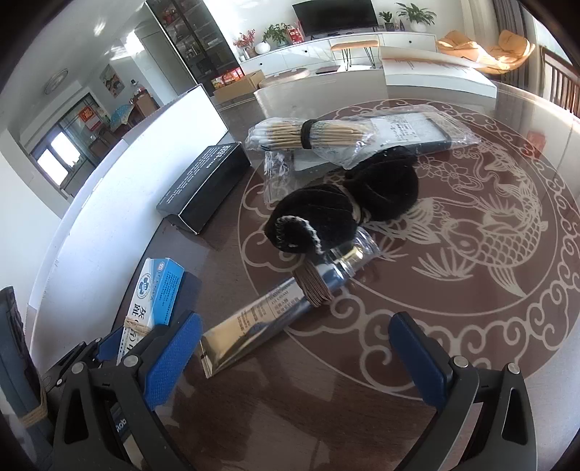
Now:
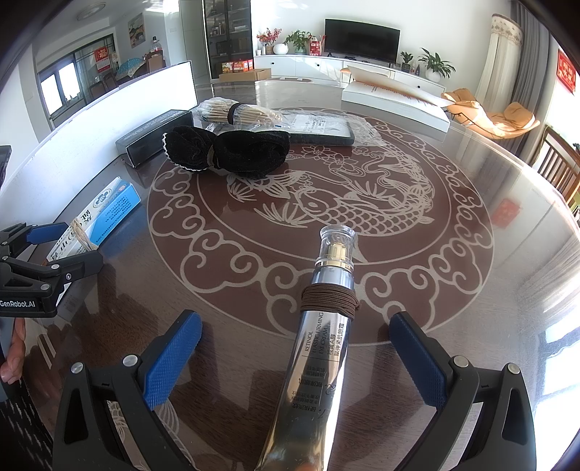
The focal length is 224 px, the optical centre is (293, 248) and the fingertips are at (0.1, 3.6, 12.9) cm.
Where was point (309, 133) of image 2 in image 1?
[409, 144]
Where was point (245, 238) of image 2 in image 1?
[425, 311]
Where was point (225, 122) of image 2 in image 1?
[297, 147]
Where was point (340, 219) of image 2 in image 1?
[493, 254]
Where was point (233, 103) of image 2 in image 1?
[301, 122]
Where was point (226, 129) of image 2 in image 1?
[302, 157]
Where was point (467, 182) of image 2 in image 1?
[545, 161]
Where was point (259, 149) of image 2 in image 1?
[407, 183]
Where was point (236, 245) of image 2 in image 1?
[419, 324]
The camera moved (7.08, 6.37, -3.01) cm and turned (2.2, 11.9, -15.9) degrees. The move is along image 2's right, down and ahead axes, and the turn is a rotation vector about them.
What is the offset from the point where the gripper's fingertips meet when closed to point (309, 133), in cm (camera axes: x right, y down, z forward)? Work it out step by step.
Same point in image 1: (409, 144)
Lens distortion: too large to triangulate
Estimated depth: about 21.8 cm
Right of the camera: about 1.7 cm
Down from the camera: about -12.3 cm
Offset = (right, down, depth) - fingertips = (1.7, -12.3, 21.8) - (0.1, 3.6, 12.9) = (1.6, -15.9, 8.9) cm
Would the fingertips close on that exact spot? no
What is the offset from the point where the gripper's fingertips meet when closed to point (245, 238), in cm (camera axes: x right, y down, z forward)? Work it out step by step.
Same point in image 1: (425, 311)
Lens distortion: too large to triangulate
Estimated depth: about 15.1 cm
Right of the camera = (x - centre x) * depth / focal length = (245 - 293) * 15.1 / 224 = -3.2 cm
Down from the camera = (y - centre y) * depth / focal length = (238 - 248) * 15.1 / 224 = -0.7 cm
Offset = (right, down, depth) - fingertips = (-3.2, -0.7, 15.1) - (0.1, 3.6, 12.9) = (-3.3, -4.3, 2.2) cm
Would the fingertips close on that exact spot? no
